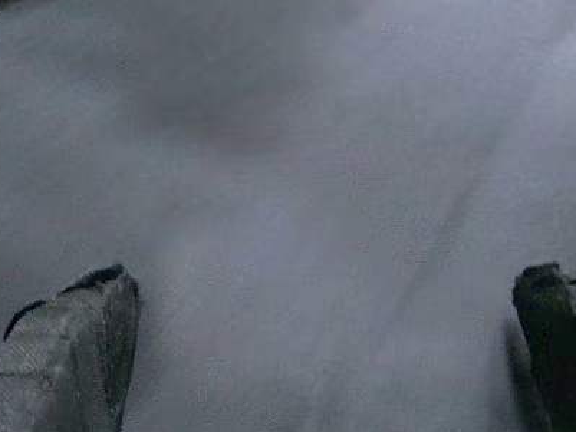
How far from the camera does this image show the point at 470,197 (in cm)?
13.1

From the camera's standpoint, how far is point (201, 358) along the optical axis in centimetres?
10.3

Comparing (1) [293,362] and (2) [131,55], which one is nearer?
(1) [293,362]

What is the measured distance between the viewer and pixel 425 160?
5.38 inches

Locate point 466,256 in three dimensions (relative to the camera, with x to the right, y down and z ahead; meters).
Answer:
(0.037, 0.008, 0.121)

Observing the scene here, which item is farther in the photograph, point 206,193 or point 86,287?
point 206,193

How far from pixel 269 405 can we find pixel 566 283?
52 millimetres

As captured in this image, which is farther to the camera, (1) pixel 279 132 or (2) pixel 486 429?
(1) pixel 279 132

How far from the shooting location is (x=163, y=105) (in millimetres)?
142

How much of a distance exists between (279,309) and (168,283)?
22 millimetres

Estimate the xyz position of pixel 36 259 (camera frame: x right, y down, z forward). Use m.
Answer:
(-0.050, 0.009, 0.114)

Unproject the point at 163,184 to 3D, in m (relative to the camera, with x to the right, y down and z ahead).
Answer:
(-0.028, -0.007, 0.128)

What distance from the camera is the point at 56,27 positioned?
153 mm

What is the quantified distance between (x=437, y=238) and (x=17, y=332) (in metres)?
0.083

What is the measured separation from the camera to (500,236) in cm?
12.5

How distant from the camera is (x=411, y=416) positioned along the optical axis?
0.320 feet

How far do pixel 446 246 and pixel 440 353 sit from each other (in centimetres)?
2.6

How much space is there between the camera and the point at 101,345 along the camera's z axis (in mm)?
80

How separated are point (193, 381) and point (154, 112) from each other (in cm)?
6.9

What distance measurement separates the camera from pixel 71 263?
11.4 centimetres

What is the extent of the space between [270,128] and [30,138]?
0.056 meters
